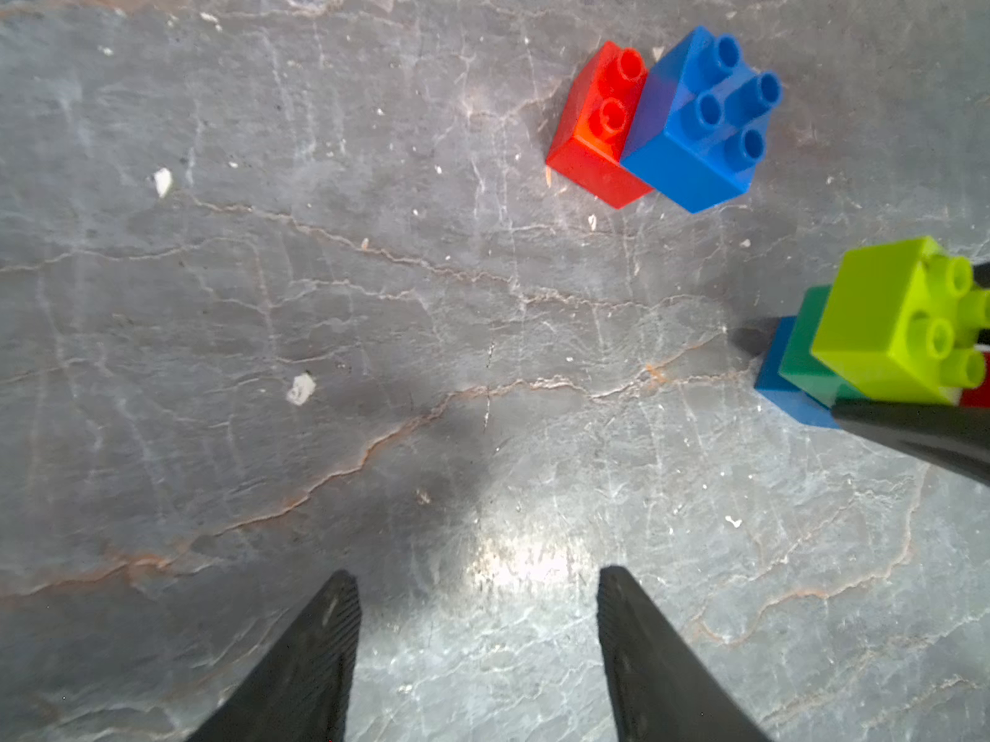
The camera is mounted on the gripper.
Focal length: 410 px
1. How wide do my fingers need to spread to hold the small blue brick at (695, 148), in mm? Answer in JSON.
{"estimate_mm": 35}
